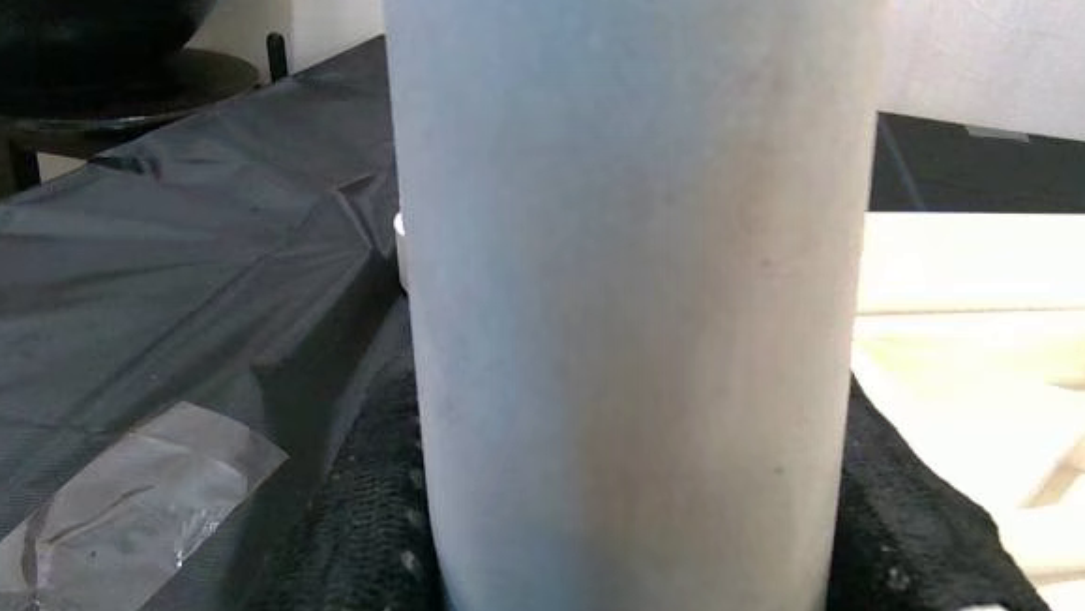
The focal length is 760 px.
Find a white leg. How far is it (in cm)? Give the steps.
Position in the image: (632, 334)
Edges: (418, 371), (847, 371)
Span in the image = 847 − 418 = 429 px
Actual span ≈ 3.2 cm
Distance = focal length × actual span ÷ span in the image = 760 × 3.2 ÷ 429 = 5.7 cm
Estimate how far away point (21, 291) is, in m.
0.315
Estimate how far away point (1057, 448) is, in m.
0.262
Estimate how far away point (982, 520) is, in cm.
6.1
